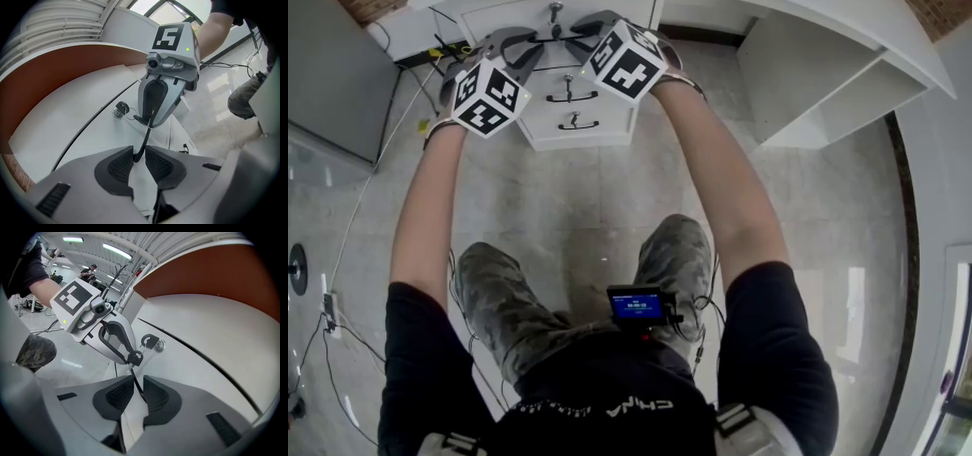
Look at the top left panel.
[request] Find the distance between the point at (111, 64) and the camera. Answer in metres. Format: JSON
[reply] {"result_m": 0.147}
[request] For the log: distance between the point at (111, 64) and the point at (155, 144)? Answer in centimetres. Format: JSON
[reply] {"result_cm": 24.6}
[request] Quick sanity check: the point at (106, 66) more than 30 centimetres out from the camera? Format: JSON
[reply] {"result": false}
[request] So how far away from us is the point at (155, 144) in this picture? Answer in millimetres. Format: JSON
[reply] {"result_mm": 166}
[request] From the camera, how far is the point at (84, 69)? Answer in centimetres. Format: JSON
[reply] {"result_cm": 8.6}
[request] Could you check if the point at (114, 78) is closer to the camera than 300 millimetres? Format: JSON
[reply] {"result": true}
